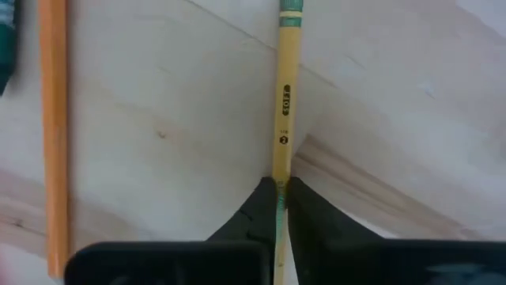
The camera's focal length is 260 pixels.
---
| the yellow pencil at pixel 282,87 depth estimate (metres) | 0.089 |
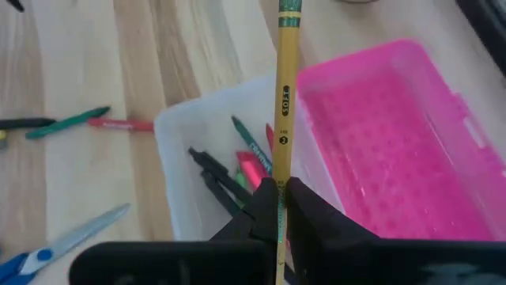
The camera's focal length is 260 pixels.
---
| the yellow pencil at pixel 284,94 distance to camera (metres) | 0.090 |
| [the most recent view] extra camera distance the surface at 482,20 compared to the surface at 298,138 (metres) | 0.040 |
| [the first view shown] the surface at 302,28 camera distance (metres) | 0.084 |
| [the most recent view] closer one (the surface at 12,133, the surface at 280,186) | surface at 280,186 |
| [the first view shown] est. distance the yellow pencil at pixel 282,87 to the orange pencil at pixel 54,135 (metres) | 0.084 |
